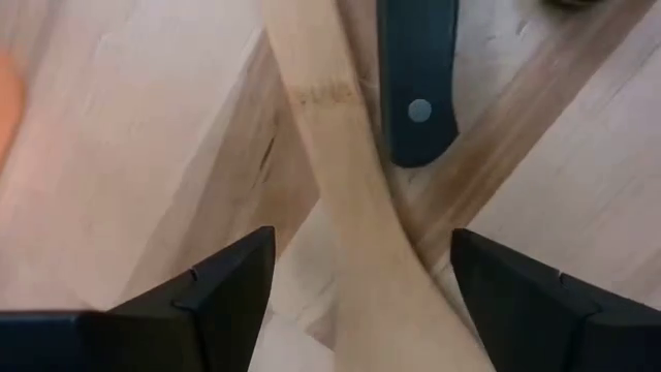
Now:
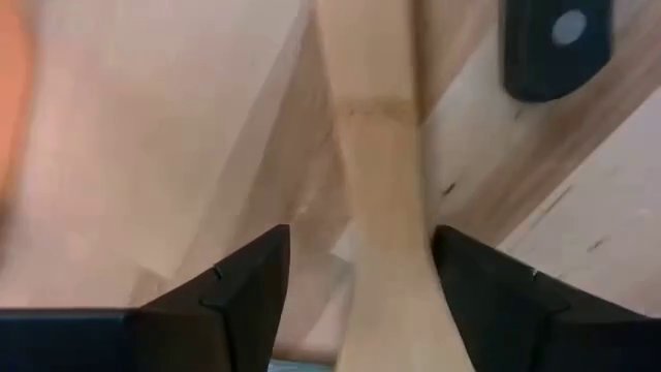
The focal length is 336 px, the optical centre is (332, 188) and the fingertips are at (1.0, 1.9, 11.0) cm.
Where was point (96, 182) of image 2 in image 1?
[53, 213]
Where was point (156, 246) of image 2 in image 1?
[98, 276]
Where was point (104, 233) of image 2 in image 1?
[53, 261]
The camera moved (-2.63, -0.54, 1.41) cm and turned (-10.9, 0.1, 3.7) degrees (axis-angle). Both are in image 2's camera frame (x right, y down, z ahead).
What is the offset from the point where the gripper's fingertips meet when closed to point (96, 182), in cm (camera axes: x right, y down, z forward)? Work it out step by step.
Same point in image 1: (53, 213)
Lens distortion: small
Corrected for the turn = (53, 213) rotated by (10.9, -0.1, -3.7) degrees = (52, 167)
Disparity in x = 52 - 96 = -44 px
Pixels from centre = 52 - 332 = -280 px
Depth = (focal length · move right - pixels from centre · move ahead) / disparity = (336 · (-2.63) - (-280) · 1.41) / (-44) = (-883.68 - (-394.8)) / (-44) = -488.88 / (-44) = 11.1 cm
Right of the camera = (x - centre x) · depth / focal length = (96 - 332) · 11.1 / 336 = -7.8 cm
Down from the camera = (y - centre y) · depth / focal length = (182 - 188) · 11.1 / 336 = -0.2 cm
Offset = (right, down, depth) - fingertips = (-7.8, -0.2, 11.1) - (1.0, 1.9, 11.0) = (-8.8, -2.1, 0.1) cm
Between the fingers? no
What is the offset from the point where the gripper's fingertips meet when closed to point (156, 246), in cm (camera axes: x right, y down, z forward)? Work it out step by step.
Same point in image 1: (98, 276)
Lens distortion: small
Corrected for the turn = (98, 276) rotated by (10.9, -0.1, -3.7) degrees = (109, 225)
Disparity in x = 109 - 156 = -47 px
Pixels from centre = 109 - 332 = -223 px
Depth = (focal length · move right - pixels from centre · move ahead) / disparity = (336 · (-2.63) - (-223) · 1.41) / (-47) = (-883.68 - (-314.43)) / (-47) = -569.25 / (-47) = 12.1 cm
Right of the camera = (x - centre x) · depth / focal length = (156 - 332) · 12.1 / 336 = -6.3 cm
Down from the camera = (y - centre y) · depth / focal length = (246 - 188) · 12.1 / 336 = 2.1 cm
Offset = (right, down, depth) - fingertips = (-6.3, 2.1, 12.1) - (1.0, 1.9, 11.0) = (-7.3, 0.2, 1.1) cm
Between the fingers? no
